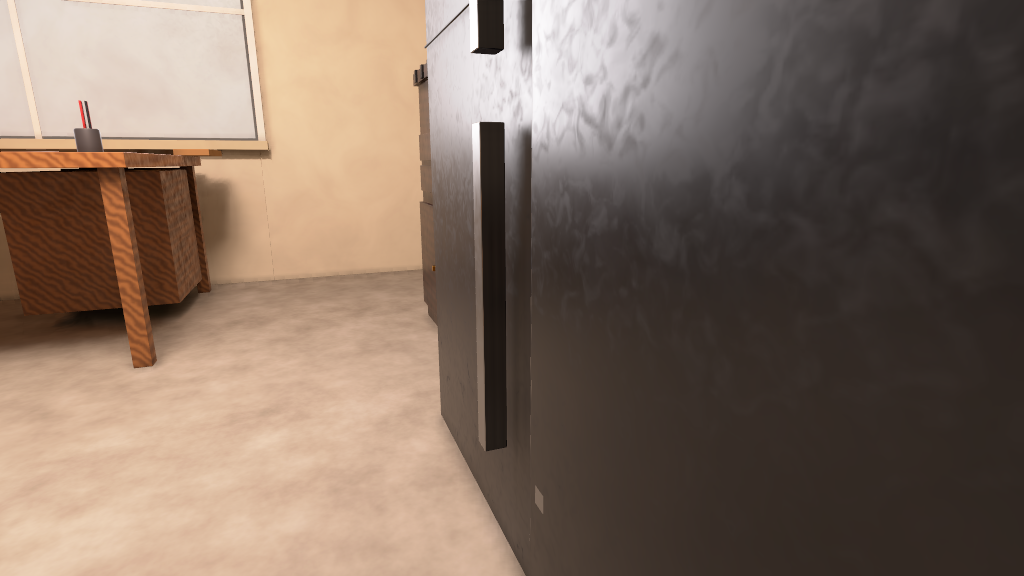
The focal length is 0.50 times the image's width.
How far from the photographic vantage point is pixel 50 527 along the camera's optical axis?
3.521 ft

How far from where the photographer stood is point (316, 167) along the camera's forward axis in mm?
3275

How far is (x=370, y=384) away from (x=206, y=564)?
81.4 cm

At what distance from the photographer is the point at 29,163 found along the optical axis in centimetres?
165.3

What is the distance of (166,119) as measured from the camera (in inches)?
115.79

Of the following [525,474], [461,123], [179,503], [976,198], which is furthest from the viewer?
[179,503]

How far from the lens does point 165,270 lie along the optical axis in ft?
8.000

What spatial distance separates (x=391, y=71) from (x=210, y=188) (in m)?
1.298

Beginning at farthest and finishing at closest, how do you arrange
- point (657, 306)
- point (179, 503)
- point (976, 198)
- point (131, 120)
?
point (131, 120) > point (179, 503) > point (657, 306) > point (976, 198)

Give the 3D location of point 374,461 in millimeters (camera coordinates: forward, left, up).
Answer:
(1305, 342, -431)

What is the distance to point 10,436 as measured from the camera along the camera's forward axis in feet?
4.701

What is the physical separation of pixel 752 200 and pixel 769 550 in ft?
0.687

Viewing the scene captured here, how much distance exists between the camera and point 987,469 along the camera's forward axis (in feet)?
0.677

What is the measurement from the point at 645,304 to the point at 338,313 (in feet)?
7.814

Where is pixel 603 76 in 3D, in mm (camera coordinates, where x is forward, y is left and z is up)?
(444, -77, 179)

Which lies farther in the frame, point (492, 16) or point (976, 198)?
point (492, 16)

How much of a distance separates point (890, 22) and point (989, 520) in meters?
0.208

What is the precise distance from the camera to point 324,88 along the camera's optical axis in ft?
10.482

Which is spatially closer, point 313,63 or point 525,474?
point 525,474

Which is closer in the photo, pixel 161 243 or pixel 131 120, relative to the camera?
pixel 161 243

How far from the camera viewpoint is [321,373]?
1.853 meters

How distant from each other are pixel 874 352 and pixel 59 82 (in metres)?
3.726

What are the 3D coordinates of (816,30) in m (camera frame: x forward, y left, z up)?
(0.258, -0.150, 0.127)
